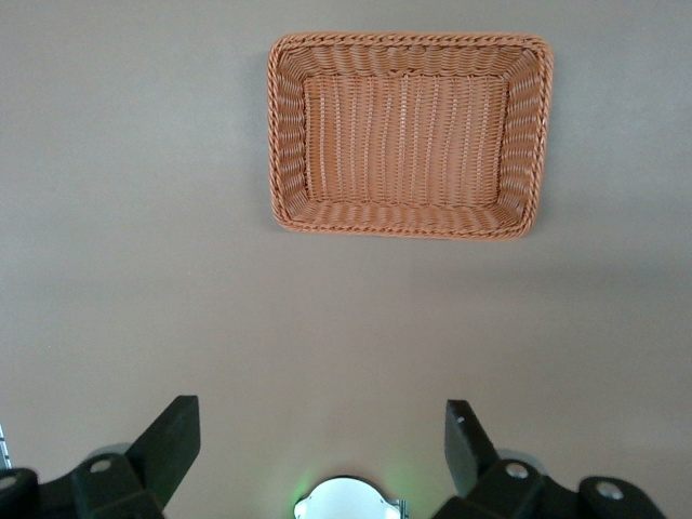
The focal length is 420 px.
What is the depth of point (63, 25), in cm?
58.7
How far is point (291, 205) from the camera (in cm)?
57.8
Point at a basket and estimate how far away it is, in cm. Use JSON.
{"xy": [404, 134], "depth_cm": 57.9}
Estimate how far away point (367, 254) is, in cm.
62.9
